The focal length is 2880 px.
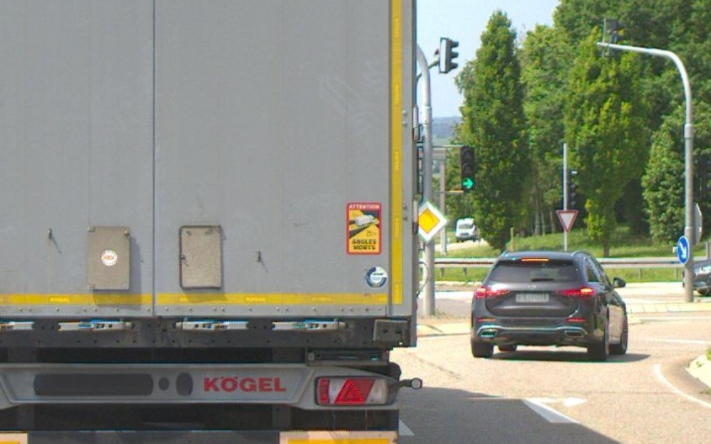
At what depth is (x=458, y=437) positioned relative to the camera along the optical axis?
22.8 metres

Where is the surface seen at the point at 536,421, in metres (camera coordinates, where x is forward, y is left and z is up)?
(24.81, -1.54, -1.71)

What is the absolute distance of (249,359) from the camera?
17.1 meters

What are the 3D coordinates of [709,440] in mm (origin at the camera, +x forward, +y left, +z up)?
(22715, -2768, -1700)

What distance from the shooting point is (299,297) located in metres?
13.8

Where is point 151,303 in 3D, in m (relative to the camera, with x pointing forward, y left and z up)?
(13.68, 0.97, -0.38)

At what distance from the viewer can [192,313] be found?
1371cm

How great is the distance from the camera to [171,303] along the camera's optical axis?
13.7 metres

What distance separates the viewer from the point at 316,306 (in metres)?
13.7

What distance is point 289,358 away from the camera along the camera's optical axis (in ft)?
53.7

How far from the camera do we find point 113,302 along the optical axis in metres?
13.7

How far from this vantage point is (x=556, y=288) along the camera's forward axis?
37.7 meters

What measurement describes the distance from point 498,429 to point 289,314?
10.1m
